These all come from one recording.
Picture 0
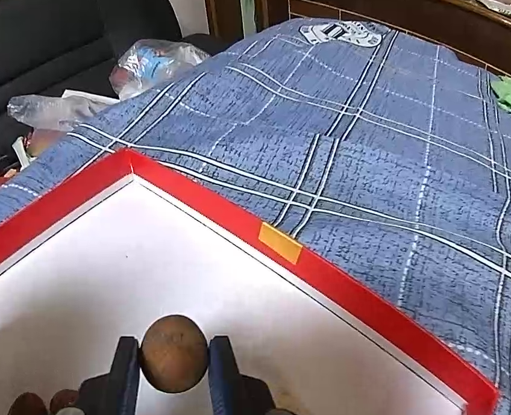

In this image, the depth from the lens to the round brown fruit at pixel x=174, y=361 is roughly 9.8 centimeters.
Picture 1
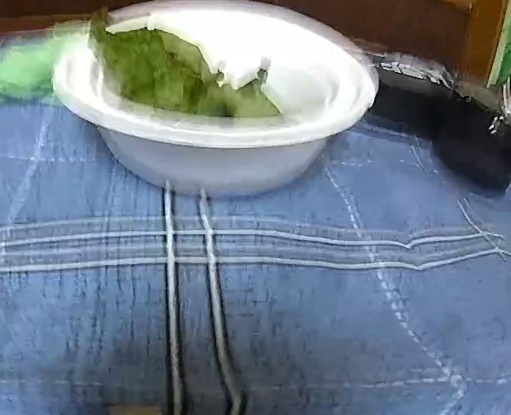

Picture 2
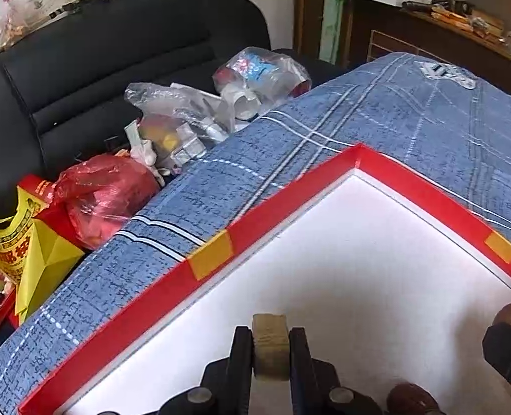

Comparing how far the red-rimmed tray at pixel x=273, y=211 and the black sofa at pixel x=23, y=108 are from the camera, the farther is the black sofa.
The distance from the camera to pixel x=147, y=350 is 13.0 centimeters.
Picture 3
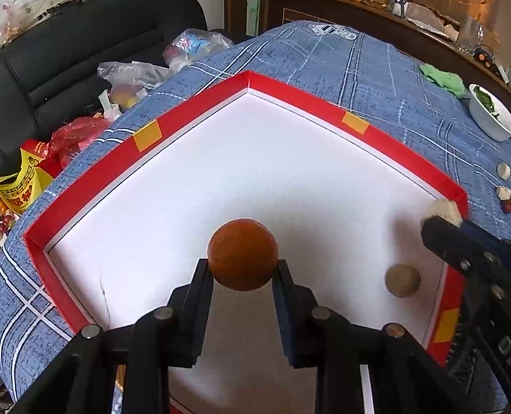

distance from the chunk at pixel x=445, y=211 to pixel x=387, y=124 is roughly 19.1 centimeters
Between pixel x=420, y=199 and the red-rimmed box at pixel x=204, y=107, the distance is 21.6 centimeters.
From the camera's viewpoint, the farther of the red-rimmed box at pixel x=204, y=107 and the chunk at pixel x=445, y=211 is the red-rimmed box.
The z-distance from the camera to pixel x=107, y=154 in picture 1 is 22.9 centimeters.
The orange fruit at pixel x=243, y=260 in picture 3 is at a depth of 10.1 centimeters.
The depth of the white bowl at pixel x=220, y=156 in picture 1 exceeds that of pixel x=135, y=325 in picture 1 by 3.6 centimeters.
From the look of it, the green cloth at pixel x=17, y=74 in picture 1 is 28.9 centimeters from the camera.
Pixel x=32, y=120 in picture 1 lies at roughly 25.5 centimeters from the camera.
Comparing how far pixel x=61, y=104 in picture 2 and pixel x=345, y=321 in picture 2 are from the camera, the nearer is pixel x=345, y=321 in picture 2.
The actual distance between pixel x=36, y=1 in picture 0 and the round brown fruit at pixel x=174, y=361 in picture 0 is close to 108.8 centimeters.
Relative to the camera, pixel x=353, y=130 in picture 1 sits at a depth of 29.2 centimeters.
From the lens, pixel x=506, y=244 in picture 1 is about 22.5 centimeters away.
